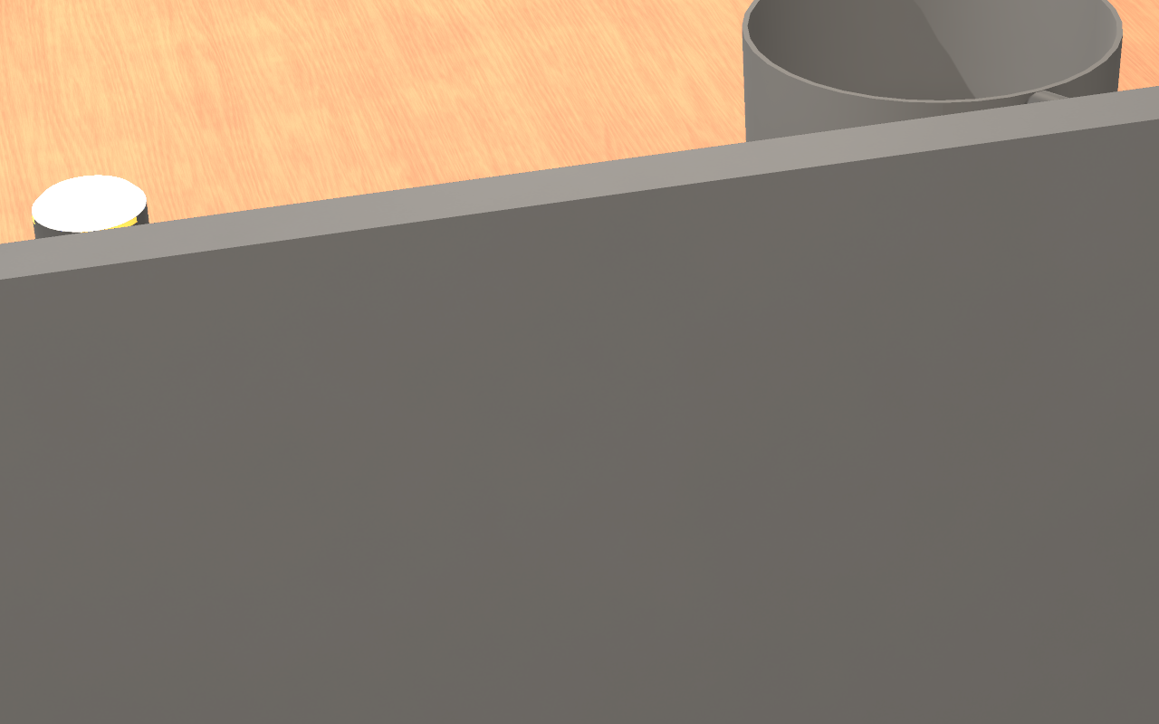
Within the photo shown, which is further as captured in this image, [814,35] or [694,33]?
[694,33]

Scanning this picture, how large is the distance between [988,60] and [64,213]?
0.568m

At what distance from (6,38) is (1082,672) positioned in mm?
1158

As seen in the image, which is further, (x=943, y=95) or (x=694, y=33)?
(x=694, y=33)

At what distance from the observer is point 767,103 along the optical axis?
1.530 meters

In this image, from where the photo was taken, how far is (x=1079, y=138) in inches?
31.16

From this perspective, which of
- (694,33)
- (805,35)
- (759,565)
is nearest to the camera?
(759,565)

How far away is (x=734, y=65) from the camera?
5.902 ft

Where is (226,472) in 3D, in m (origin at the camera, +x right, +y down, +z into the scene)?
(-0.093, 0.029, 0.778)

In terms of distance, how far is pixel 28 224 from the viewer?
1.642 m

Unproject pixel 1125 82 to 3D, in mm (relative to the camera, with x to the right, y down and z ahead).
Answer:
(326, -167, 1758)

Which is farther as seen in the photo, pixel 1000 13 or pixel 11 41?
pixel 11 41

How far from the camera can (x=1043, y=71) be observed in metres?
1.638

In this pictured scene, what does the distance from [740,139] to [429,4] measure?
29.0cm

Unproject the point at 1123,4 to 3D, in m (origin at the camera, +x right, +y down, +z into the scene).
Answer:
(0.344, -0.227, 1.861)

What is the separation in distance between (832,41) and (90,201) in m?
0.481

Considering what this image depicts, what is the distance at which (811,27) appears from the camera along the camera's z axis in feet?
5.378

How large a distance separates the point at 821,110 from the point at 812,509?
69.1 cm

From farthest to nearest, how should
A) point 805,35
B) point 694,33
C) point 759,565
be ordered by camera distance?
1. point 694,33
2. point 805,35
3. point 759,565

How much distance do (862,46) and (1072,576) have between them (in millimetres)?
834

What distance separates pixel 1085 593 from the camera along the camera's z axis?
86.7 centimetres

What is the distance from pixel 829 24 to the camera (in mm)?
1646

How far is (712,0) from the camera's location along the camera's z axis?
6.198ft
